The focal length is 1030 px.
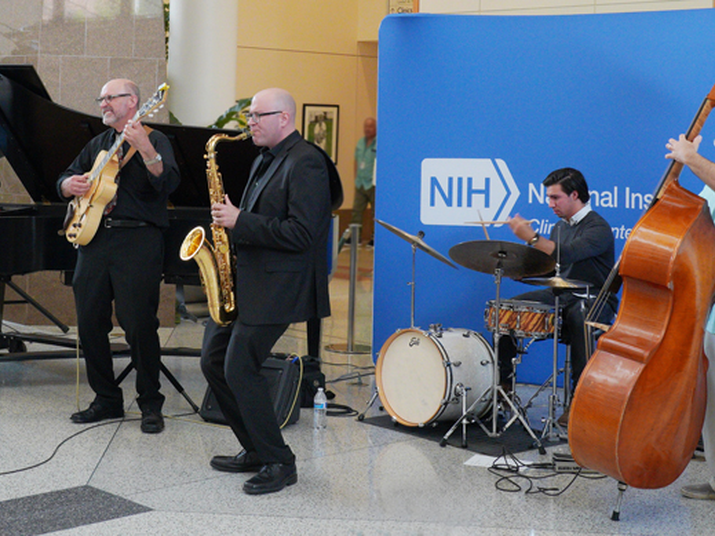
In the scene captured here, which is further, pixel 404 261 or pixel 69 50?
pixel 69 50

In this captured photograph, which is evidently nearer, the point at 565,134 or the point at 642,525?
the point at 642,525

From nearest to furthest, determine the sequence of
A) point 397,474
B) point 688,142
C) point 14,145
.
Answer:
point 688,142 → point 397,474 → point 14,145

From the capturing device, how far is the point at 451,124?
6.30 meters

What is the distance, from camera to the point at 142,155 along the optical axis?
4.63m

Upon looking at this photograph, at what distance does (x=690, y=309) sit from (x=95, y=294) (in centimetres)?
272

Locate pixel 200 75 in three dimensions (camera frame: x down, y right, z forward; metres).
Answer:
(-1.73, -1.40, 9.16)

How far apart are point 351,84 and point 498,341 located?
10.8 metres

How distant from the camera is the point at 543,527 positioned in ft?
12.3

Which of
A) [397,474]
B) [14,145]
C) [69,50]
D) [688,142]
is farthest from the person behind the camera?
[69,50]

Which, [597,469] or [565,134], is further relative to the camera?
[565,134]

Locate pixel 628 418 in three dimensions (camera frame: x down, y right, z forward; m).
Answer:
(0.51, 0.92, 3.58)

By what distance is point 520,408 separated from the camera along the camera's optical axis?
5.17 metres

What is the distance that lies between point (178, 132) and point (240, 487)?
262 cm

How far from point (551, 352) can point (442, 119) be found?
1.58 metres

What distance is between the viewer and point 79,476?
164 inches

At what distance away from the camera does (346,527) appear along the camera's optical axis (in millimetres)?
3672

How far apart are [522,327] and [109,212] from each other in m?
2.05

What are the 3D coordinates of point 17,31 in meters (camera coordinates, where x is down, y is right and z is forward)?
(-1.87, -2.69, 8.00)

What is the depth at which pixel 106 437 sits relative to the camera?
15.8 feet

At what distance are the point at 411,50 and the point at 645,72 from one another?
1.37m

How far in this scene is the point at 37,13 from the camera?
794 cm

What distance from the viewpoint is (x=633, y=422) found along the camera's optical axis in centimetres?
359
